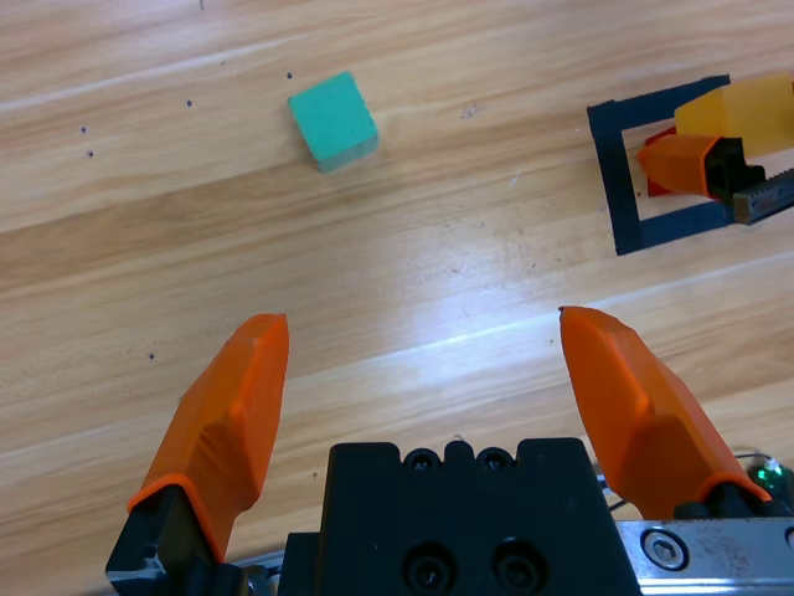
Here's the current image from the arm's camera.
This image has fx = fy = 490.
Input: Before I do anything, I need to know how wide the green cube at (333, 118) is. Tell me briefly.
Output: It's about 1.6 inches across.
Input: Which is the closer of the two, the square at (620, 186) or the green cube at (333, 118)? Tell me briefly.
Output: It looks like the green cube is nearer.
